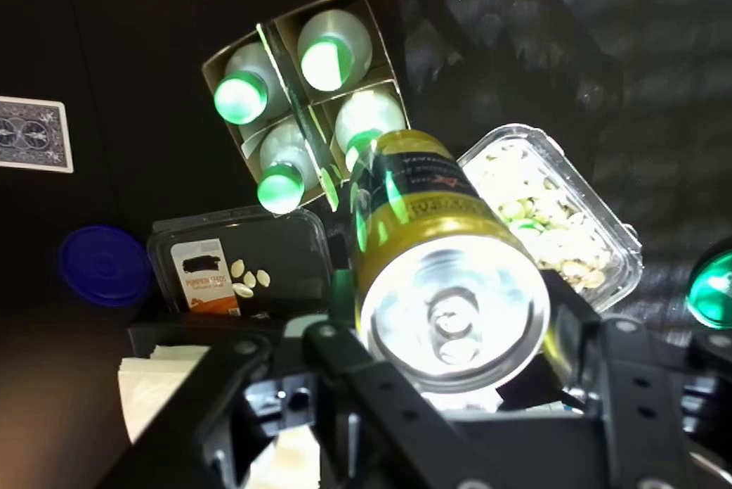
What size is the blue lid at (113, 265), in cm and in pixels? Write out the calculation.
Real size: about 9.1 cm
Edge pixels: (59, 265), (148, 265)
Size in the image = 148 - 59 = 89 px
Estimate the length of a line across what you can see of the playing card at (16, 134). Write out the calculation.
Real size: about 6.5 cm
Edge pixels: (13, 167), (20, 99)
Size in the image = sqrt((20 - 13)^2 + (167 - 99)^2) = 68 px
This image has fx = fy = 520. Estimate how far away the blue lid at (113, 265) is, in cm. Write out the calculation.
Distance from the camera = focal length * real size / size in the image = 520 * 9.1 / 89 = 53.2 cm
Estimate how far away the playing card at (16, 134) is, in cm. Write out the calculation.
Distance from the camera = focal length * real size / size in the image = 520 * 6.5 / 68 = 49.7 cm
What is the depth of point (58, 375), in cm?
58.6
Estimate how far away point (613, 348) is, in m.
0.112
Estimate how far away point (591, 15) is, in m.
0.407
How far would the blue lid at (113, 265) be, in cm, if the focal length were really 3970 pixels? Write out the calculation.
Distance from the camera = focal length * real size / size in the image = 3970 * 9.1 / 89 = 405.9 cm
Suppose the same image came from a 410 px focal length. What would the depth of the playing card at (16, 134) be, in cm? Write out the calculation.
Distance from the camera = focal length * real size / size in the image = 410 * 6.5 / 68 = 39.2 cm
